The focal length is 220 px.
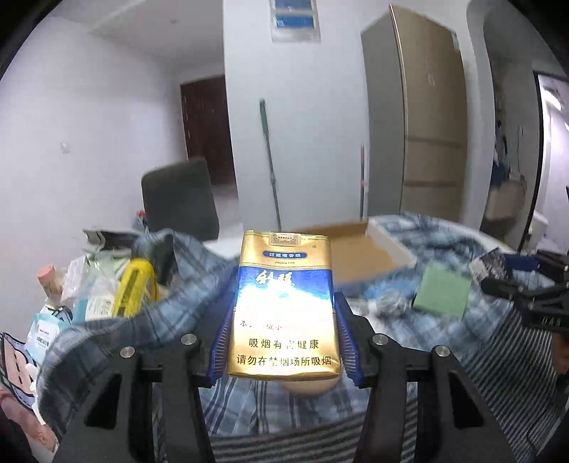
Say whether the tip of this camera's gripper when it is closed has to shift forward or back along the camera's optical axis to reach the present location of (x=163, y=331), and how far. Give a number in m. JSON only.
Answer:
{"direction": "forward", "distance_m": 0.054}

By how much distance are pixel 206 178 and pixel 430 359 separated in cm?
112.9

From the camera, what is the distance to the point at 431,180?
102.3 cm

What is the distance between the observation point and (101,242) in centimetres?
41.8

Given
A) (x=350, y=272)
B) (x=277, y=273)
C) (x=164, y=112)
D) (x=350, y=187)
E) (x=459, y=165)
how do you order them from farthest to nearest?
(x=164, y=112) > (x=350, y=187) > (x=459, y=165) > (x=350, y=272) > (x=277, y=273)

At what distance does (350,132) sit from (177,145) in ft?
10.185

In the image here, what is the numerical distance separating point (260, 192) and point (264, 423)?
1.442 meters

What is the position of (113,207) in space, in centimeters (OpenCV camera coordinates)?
(-163.7, -31.1, 160.6)

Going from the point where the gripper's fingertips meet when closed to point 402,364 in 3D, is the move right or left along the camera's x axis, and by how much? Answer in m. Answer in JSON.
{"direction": "right", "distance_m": 0.042}

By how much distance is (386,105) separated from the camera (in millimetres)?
1017

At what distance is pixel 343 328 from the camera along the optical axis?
0.092 m

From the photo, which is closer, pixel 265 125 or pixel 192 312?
pixel 192 312

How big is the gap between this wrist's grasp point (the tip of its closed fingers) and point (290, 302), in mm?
22

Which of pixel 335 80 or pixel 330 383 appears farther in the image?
pixel 335 80

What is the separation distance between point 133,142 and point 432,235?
278.6 centimetres

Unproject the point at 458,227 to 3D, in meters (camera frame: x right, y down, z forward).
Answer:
(0.554, -0.040, 0.529)

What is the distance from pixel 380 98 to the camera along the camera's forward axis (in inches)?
41.52

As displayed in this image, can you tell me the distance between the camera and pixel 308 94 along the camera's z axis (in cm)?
120.6

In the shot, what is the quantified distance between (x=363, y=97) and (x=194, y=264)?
153.9 cm

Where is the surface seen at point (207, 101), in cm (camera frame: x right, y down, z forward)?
(-139.9, -252.5, 323.0)

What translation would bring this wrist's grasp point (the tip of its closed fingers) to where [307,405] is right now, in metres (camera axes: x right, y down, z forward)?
(0.026, 0.146, 0.059)

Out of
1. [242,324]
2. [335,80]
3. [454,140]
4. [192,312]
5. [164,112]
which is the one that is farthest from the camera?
[164,112]

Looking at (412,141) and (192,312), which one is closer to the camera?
(192,312)

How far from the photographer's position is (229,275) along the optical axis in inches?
12.93

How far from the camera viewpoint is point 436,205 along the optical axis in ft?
3.622

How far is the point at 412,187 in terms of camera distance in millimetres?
1046

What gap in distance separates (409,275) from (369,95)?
4.561 feet
